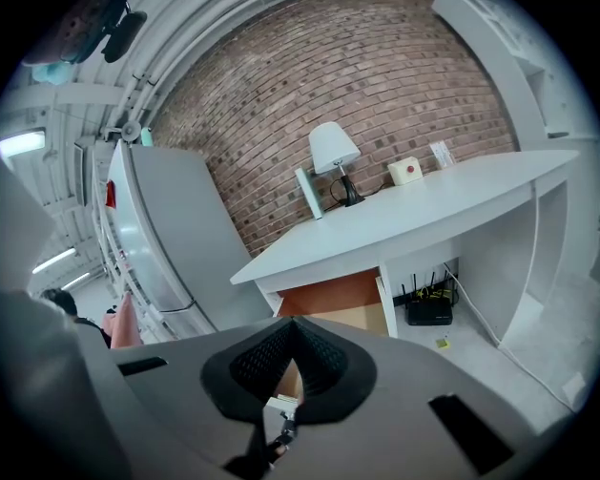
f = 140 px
Quick check: how far is the lamp at <333, 151> from the small white box at <404, 170>? I need it in cm. 30 cm
Find the depth of the lamp at <333, 151>. I need it in cm. 46 cm
How far away does the small white box at <404, 170> sit from the point where this was shot? I need it in cm. 47 cm
Less than 19 cm between the lens and the spot at <174, 258>? (yes/no) no
What distance is there between the spot at <309, 216> and the spot at <321, 214>? I need it in cm. 17 cm
Who's closer to the camera, the spot at <250, 240> or the spot at <309, 216>? the spot at <309, 216>
The spot at <172, 268> or the spot at <368, 121>: which one is farther away from the camera? the spot at <368, 121>
